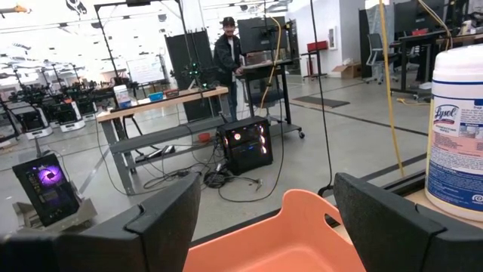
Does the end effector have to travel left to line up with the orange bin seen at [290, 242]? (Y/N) N
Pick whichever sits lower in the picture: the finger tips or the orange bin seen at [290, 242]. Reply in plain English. In the picture, the orange bin seen at [290, 242] appears lower than the finger tips.
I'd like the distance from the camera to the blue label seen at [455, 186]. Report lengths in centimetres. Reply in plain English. 27.2 centimeters, roughly.
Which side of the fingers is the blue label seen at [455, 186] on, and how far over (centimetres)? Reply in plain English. I'd say 22.8 centimeters to the right.
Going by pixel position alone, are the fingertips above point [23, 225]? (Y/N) Y.
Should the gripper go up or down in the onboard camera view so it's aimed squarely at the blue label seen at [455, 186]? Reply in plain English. Nudge it down.
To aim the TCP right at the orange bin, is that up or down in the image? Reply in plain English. That's a move down.
